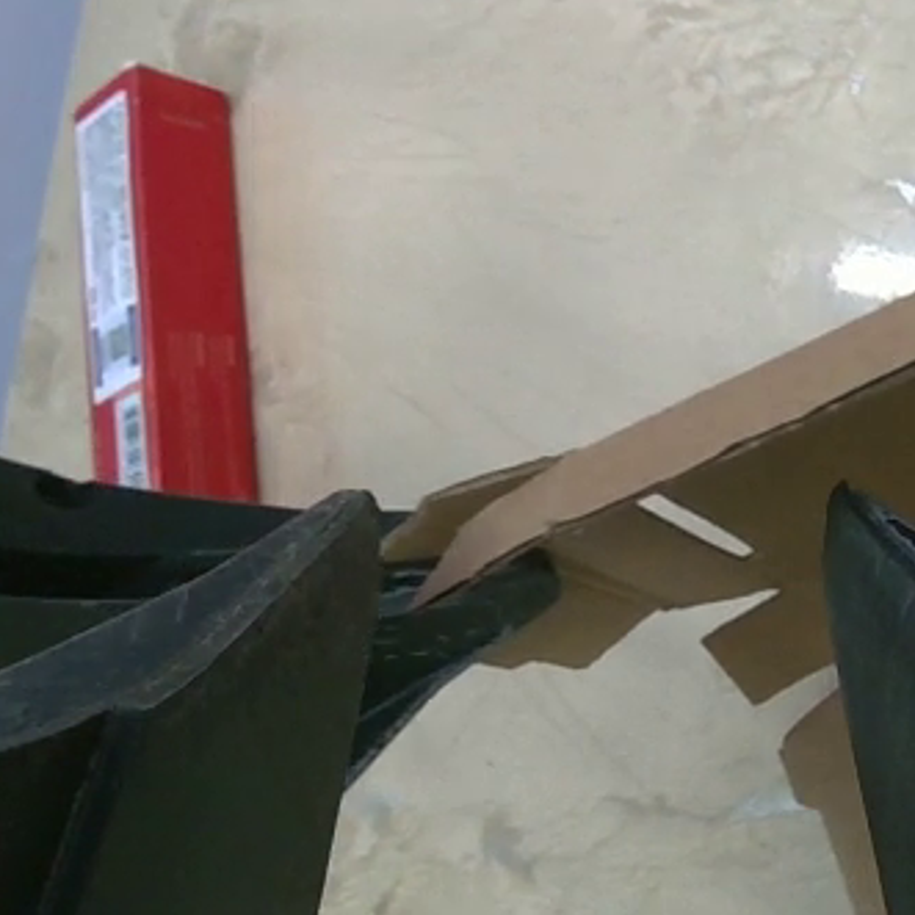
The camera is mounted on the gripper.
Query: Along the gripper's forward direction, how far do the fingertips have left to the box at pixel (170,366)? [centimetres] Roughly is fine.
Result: 17
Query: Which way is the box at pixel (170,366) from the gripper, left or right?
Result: left
